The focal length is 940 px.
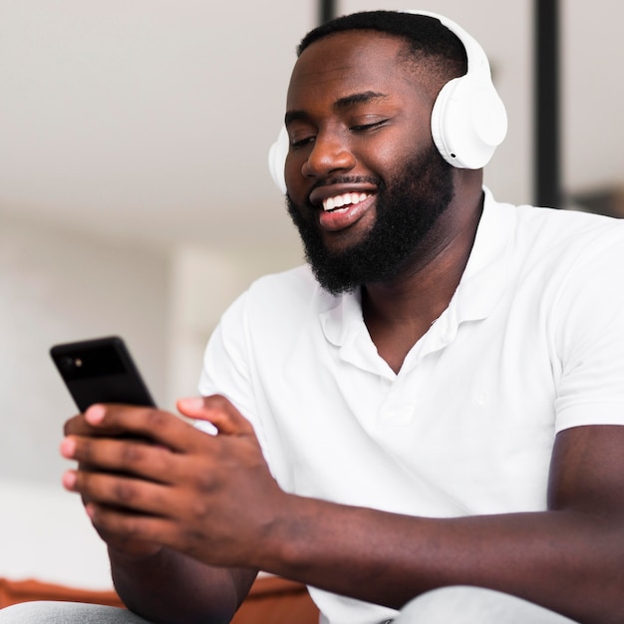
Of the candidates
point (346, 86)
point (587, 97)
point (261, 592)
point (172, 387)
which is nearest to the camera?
point (346, 86)

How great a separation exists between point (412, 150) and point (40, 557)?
1.62m

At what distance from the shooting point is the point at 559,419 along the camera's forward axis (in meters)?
1.01

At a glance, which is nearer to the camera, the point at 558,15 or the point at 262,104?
the point at 558,15

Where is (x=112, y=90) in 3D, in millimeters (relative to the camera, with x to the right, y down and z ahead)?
(-1072, -1190, 5062)

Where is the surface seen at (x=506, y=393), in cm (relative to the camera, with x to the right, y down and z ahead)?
(23, 10, 112)

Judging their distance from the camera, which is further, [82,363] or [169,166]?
[169,166]

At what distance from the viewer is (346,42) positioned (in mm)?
1367

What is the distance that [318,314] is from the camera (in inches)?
55.7

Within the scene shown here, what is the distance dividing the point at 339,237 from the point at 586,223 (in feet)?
1.11

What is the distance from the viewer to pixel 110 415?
74 centimetres

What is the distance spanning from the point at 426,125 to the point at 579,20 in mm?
2659

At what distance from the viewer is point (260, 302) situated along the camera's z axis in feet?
4.79

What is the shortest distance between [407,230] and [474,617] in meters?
0.67

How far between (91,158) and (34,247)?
4.65 feet

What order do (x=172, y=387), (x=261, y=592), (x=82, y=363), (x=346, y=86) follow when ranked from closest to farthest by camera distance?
(x=82, y=363), (x=346, y=86), (x=261, y=592), (x=172, y=387)

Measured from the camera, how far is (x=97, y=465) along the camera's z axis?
28.9 inches

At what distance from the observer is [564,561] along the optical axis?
85 cm

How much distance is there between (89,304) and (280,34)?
349 centimetres

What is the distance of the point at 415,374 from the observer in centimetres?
122

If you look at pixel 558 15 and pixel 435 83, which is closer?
pixel 435 83

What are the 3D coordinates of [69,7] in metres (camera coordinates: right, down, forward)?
(-1.13, -1.42, 4.39)

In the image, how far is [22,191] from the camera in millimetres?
6371
